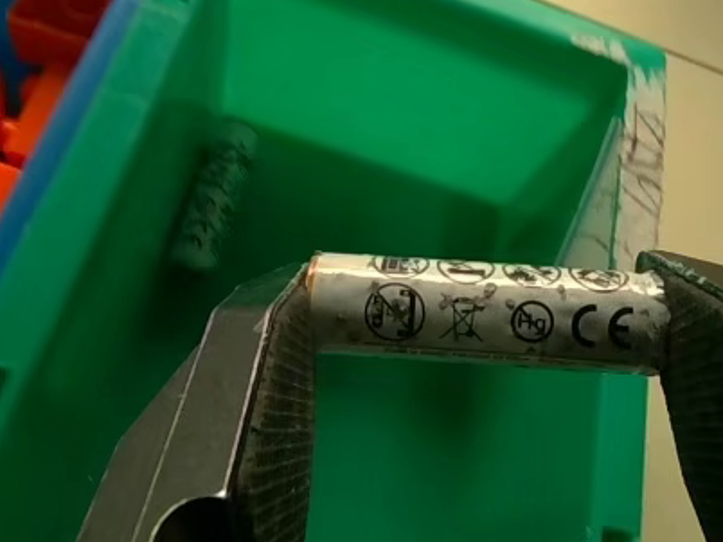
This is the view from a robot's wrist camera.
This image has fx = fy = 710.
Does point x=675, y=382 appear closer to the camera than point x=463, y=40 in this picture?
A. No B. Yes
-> B
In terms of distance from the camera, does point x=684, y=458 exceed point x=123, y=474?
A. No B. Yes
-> B
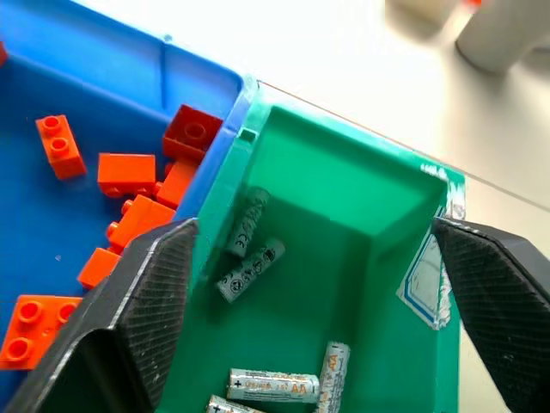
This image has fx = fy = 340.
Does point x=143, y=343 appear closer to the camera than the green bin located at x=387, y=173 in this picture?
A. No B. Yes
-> B
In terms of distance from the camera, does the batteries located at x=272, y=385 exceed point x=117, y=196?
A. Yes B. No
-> B
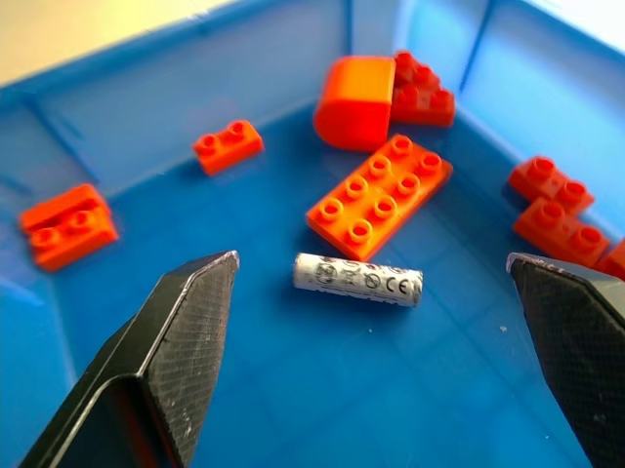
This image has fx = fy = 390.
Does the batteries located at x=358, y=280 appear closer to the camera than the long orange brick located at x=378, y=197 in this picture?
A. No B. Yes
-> B
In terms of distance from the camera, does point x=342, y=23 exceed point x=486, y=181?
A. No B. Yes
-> B
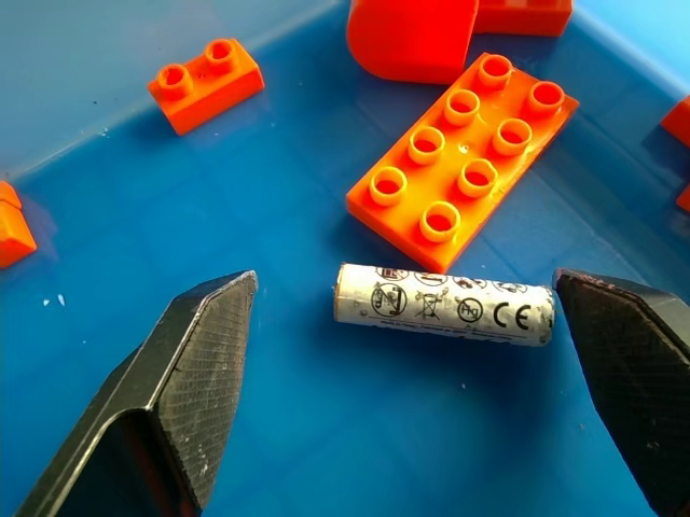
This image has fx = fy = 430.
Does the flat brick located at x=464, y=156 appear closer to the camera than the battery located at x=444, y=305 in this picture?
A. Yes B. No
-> B
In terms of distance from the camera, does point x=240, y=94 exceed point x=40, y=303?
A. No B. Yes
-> B
